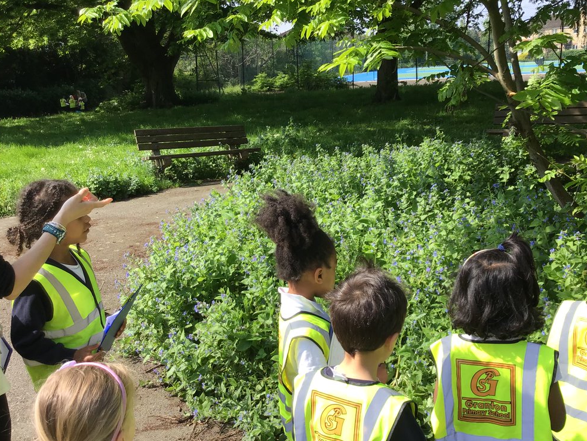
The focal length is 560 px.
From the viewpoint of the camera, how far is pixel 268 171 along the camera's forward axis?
7862 millimetres

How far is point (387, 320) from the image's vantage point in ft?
5.95

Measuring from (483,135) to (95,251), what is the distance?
6.48 metres

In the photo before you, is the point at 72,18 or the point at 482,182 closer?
the point at 482,182

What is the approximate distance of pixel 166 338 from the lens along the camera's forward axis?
426 centimetres

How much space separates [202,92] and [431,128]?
18.0 metres

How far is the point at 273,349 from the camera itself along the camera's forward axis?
12.3ft

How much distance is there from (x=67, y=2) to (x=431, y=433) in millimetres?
23086

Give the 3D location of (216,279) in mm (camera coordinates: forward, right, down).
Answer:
(4434, -612, 473)

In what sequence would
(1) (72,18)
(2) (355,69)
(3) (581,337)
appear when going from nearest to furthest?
(3) (581,337) → (2) (355,69) → (1) (72,18)

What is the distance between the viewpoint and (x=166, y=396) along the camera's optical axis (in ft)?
13.0

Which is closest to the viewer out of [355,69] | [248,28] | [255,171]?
[355,69]

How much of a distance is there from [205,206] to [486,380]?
504cm

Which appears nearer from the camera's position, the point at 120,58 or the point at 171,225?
the point at 171,225

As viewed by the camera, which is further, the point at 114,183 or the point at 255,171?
the point at 114,183

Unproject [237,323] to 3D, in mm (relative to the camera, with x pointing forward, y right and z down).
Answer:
(3741, -373, 693)

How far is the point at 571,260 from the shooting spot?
11.9 ft

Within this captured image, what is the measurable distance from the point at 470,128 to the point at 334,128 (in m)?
4.12

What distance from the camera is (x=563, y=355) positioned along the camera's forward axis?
94.6 inches

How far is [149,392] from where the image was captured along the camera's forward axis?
403cm

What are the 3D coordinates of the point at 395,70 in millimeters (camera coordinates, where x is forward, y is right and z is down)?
(20690, 3723, -5477)

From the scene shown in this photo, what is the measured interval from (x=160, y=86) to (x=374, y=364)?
24.9m

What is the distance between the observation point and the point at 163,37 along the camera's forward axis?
24.4 m
